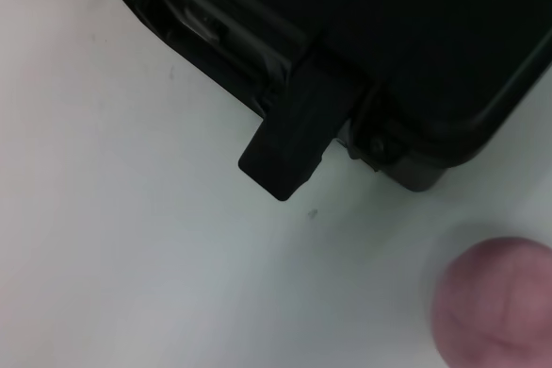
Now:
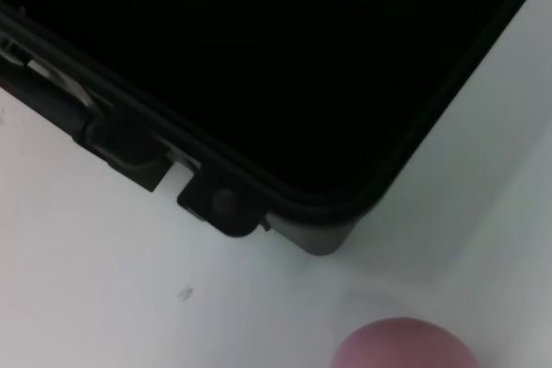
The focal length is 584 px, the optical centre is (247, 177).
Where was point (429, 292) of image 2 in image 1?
[500, 226]
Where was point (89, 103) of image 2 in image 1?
[271, 70]
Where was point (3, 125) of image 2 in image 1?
[173, 80]
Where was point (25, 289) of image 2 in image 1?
[192, 203]
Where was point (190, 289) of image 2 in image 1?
[316, 210]
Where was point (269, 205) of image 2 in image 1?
[410, 146]
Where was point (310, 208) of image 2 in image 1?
[437, 151]
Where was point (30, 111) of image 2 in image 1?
[194, 71]
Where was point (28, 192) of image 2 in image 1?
[194, 132]
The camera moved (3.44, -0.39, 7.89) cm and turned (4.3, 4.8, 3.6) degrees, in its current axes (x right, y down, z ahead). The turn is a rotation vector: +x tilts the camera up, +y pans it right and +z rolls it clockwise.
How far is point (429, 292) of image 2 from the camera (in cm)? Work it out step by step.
In image 1: (500, 226)
Lens distortion: small
Corrected for the turn = (500, 226) rotated by (-4.3, -4.8, -3.6) degrees = (449, 254)
Parallax in y = 254 - 292 = -38 px
Pixels from centre = 254 - 177 = 77 px
Depth = (focal length × move down - pixels from centre × move ahead) / parallax = (584 × (-0.39) - 77 × 7.89) / (-38) = (-227.76 - 607.53) / (-38) = -835.29 / (-38) = 22.0 cm
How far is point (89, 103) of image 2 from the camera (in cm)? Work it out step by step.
In image 1: (271, 70)
Lens distortion: small
Corrected for the turn = (271, 70) rotated by (-4.3, -4.8, -3.6) degrees = (217, 115)
Parallax in x = 217 - 89 = 128 px
Pixels from centre = 217 - 247 = -30 px
Depth = (focal length × move right - pixels from centre × move ahead) / parallax = (584 × 3.44 - (-30) × 7.89) / 128 = (2008.96 - (-236.7)) / 128 = 2245.66 / 128 = 17.5 cm
